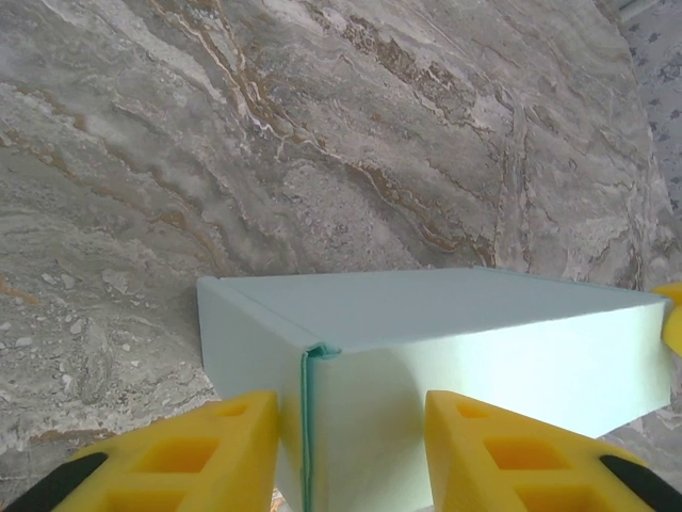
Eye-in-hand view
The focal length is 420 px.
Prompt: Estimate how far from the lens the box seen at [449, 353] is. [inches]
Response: 3.9

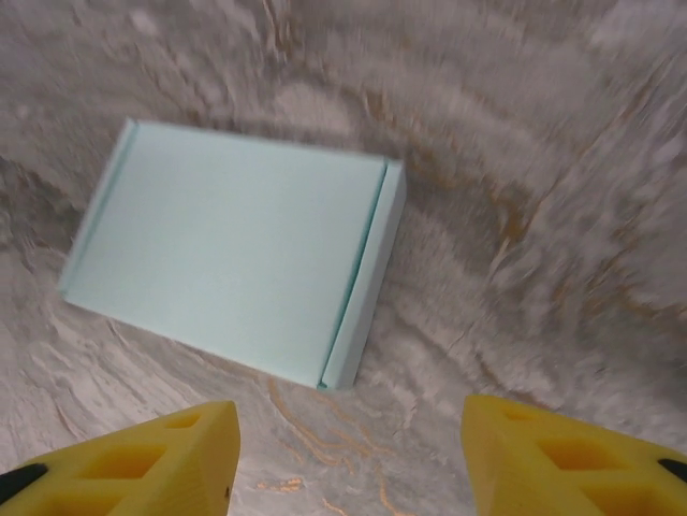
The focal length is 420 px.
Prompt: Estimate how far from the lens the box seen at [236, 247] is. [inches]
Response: 7.5

